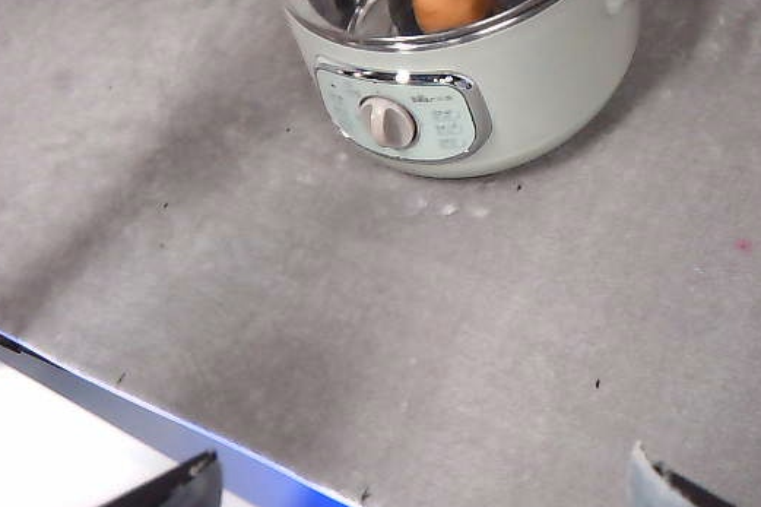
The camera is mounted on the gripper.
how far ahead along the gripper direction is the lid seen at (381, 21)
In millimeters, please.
430 millimeters
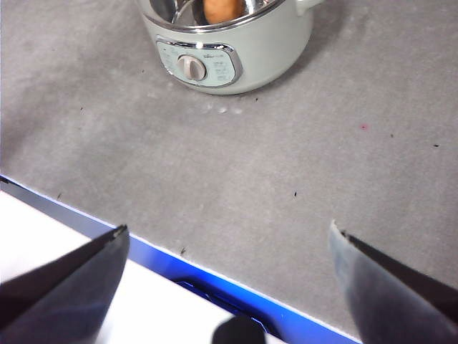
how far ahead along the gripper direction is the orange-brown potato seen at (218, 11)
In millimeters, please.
394 millimeters
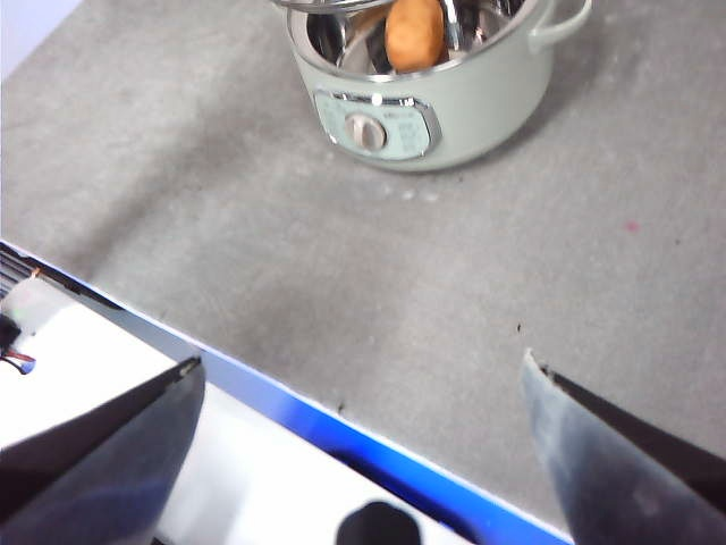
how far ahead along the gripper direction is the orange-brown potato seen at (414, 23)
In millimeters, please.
418 millimeters
